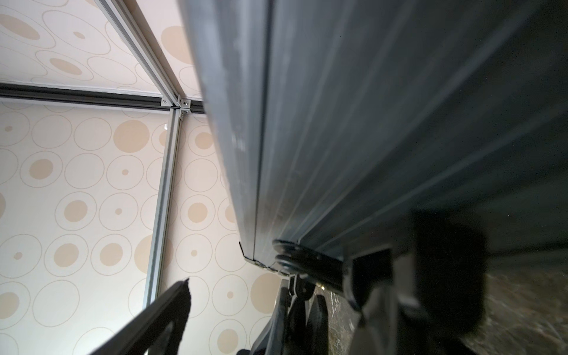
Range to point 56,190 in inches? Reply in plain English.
Depth: 22.8 in.
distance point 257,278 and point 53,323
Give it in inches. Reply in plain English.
That's roughly 21.0 in.
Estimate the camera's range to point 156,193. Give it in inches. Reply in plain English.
Approximately 24.3 in.
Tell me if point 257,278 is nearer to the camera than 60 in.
yep
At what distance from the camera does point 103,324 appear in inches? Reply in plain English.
It's 20.9 in away.
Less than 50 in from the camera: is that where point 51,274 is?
yep
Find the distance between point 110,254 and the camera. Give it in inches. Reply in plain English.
The depth is 22.3 in.
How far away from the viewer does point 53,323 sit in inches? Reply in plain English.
It's about 20.3 in away.
